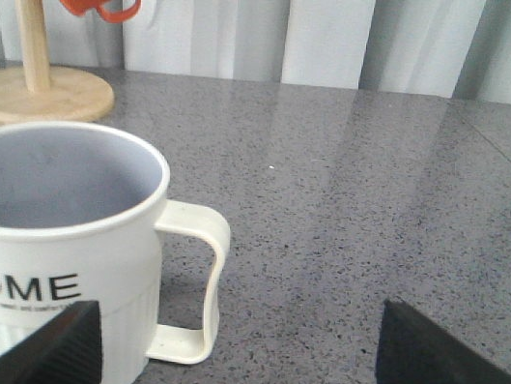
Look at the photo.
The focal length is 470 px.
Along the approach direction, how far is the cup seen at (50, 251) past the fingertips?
4 cm
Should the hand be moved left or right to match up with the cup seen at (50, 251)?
left
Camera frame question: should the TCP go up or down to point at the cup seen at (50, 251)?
up
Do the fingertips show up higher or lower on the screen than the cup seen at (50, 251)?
lower
